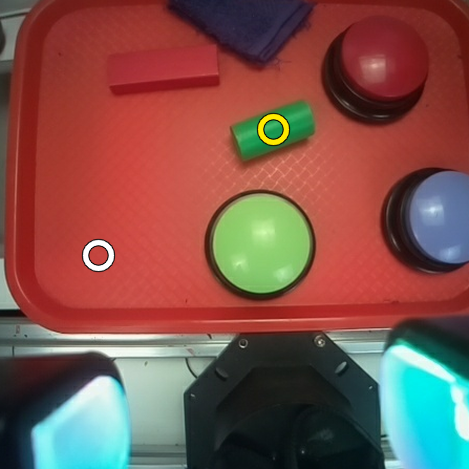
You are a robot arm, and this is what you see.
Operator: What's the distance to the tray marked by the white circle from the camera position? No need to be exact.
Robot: 0.28 m
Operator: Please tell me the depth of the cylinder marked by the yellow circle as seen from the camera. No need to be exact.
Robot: 0.26 m
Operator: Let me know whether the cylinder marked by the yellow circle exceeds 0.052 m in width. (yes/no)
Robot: no
